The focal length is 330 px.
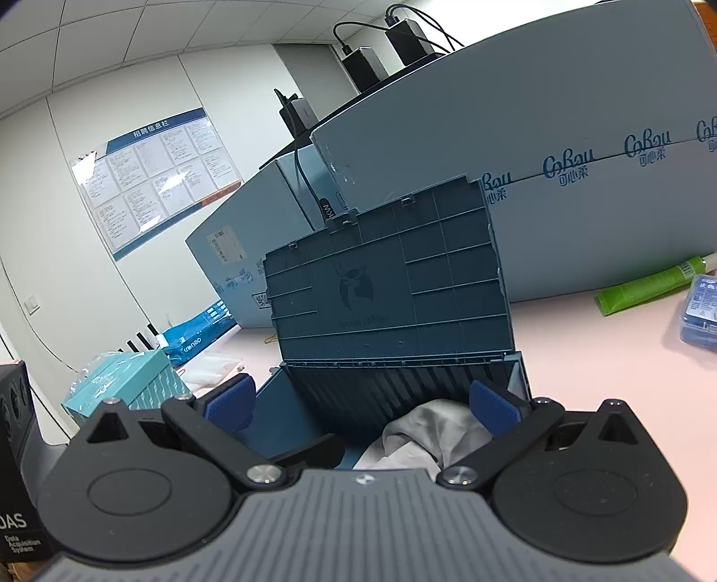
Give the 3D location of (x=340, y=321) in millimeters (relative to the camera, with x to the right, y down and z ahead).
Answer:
(-16, 17, 238)

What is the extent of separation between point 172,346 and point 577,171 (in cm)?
94.8

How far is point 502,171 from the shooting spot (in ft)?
0.92

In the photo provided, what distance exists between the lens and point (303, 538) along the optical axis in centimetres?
4.0

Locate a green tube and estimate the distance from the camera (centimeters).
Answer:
[649, 286], 23.0 centimeters

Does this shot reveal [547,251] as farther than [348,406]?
Yes

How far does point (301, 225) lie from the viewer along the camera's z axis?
44.9 cm

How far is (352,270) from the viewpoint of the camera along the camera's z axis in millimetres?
224

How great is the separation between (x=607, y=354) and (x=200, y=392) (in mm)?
632

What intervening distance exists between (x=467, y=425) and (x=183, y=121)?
2660 millimetres

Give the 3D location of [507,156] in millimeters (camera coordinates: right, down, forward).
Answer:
(134, -131, 268)

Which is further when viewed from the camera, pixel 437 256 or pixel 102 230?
pixel 102 230

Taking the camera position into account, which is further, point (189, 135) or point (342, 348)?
point (189, 135)

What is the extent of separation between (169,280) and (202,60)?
193.7cm

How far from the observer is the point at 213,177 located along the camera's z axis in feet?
7.05

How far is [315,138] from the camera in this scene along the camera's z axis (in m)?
0.36

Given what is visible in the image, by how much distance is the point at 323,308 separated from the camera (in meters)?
0.25

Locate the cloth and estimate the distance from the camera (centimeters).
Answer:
(429, 425), 19.8 centimeters

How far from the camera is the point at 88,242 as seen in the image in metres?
1.47
